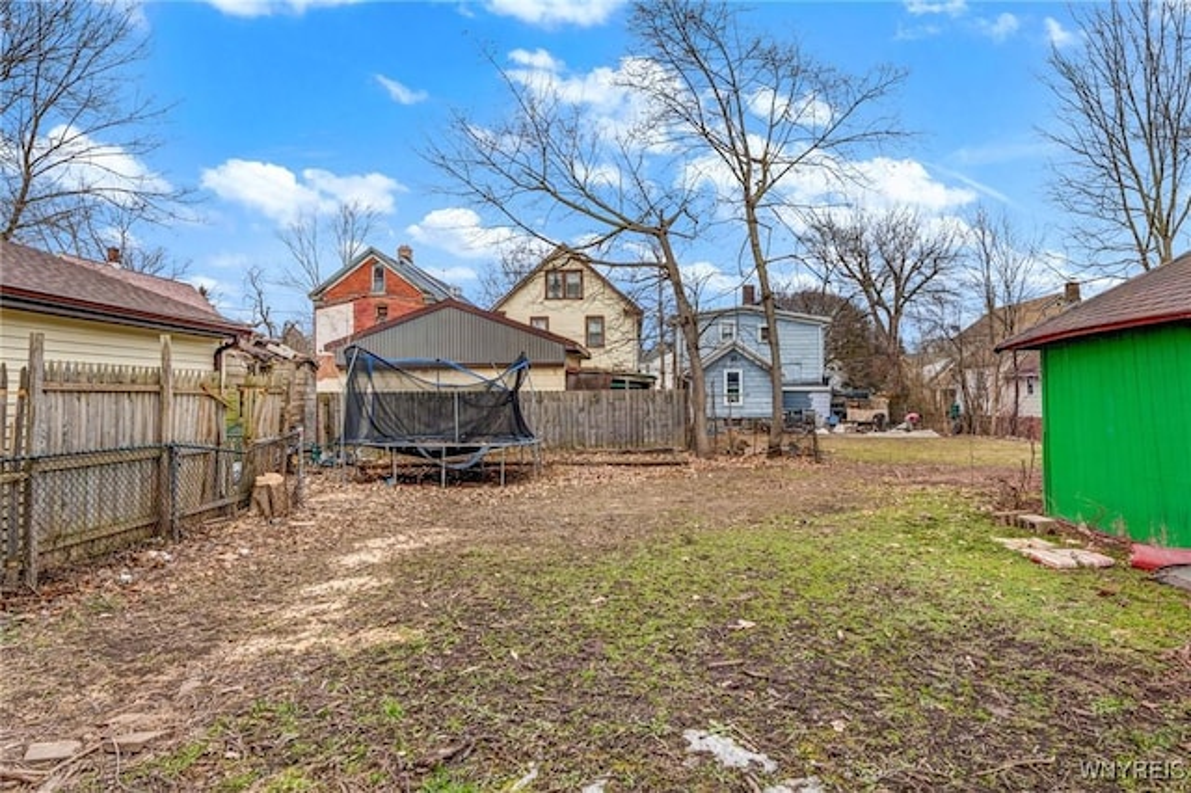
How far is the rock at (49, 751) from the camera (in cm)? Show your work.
Opposite edges: (24, 753), (81, 748)
Physical size ~ 22.4 cm
Size in pixels = sqrt((81 - 24)**2 + (753 - 748)**2) = 57 px
Focal length ~ 640 px
Distance from the camera = focal length * physical size / size in pixels = 640 * 22.4 / 57 = 251.5 cm
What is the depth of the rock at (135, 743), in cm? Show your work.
Opposite edges: (104, 741), (165, 736)
Physical size ~ 24.7 cm
Size in pixels = sqrt((165 - 104)**2 + (741 - 736)**2) = 61 px
Distance from the camera = focal length * physical size / size in pixels = 640 * 24.7 / 61 = 259.1 cm
